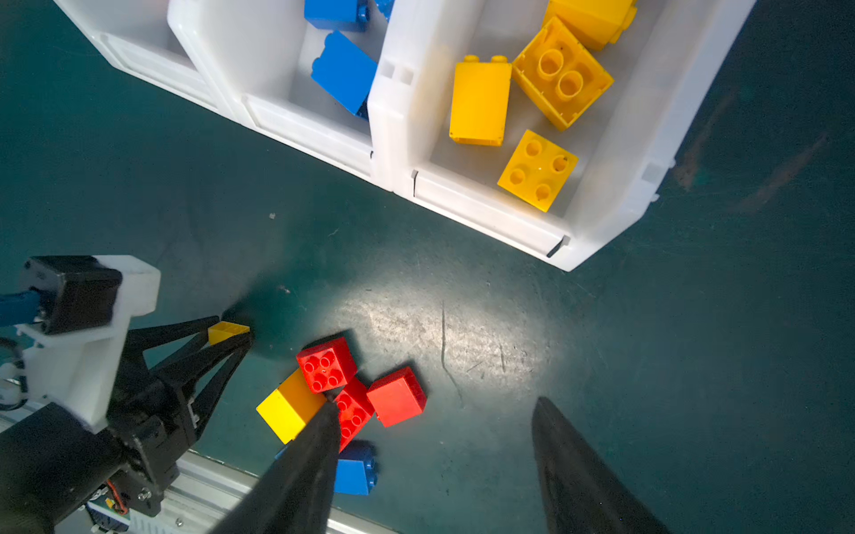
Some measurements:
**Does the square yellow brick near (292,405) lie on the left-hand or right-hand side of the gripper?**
Left.

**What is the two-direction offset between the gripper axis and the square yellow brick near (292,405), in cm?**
11 centimeters to the left / 12 centimeters down.

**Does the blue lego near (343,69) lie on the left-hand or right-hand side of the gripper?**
Left.

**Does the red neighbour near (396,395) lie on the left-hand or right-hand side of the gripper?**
Left.

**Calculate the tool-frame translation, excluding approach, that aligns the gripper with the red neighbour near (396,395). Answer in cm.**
3 centimeters to the left / 11 centimeters down.

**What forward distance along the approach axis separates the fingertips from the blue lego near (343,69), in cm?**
15 centimeters.

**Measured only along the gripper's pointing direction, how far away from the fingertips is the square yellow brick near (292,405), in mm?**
107 millimeters.

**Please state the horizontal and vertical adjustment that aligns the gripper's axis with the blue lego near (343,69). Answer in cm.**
5 centimeters to the left / 10 centimeters up.

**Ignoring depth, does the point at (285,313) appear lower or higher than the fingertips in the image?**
Higher.

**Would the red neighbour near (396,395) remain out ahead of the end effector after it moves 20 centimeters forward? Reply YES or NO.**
NO.

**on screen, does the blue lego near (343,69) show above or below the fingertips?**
Above.

